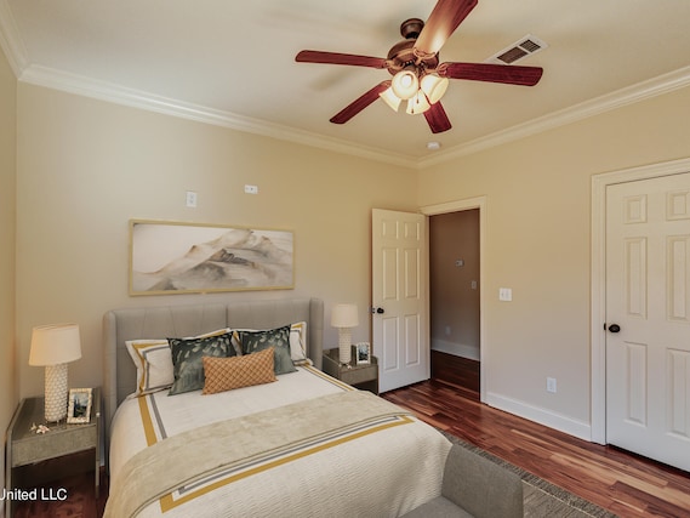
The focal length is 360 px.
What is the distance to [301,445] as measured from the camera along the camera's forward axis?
1.72 metres

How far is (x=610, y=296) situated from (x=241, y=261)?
3.07 m

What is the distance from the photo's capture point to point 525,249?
342 centimetres

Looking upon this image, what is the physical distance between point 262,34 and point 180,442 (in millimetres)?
2198

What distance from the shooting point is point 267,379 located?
2601 millimetres

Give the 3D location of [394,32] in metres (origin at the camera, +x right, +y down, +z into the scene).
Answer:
(0.28, -1.26, 2.01)

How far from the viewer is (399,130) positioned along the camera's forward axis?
350cm

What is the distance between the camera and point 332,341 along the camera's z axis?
378 cm

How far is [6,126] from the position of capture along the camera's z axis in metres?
2.15

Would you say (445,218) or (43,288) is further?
(445,218)

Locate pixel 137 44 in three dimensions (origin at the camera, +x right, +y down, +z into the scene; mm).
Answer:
(-1234, -1278, 2163)

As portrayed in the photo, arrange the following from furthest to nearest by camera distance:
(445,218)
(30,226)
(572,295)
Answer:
(445,218) → (572,295) → (30,226)

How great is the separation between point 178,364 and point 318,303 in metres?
1.31

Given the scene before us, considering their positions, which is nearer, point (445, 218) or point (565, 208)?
point (565, 208)

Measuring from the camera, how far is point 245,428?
188cm

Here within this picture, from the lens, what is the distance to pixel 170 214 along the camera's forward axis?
293 centimetres

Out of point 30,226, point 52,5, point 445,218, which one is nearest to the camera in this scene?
point 52,5

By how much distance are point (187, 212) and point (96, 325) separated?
107 cm

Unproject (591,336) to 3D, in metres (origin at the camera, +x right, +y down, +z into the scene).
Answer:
(2.02, 0.64, 2.95)

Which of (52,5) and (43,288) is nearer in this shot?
(52,5)

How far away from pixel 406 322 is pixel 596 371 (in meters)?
1.88

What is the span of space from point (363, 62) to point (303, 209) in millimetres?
1982

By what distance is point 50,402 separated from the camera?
2156 mm
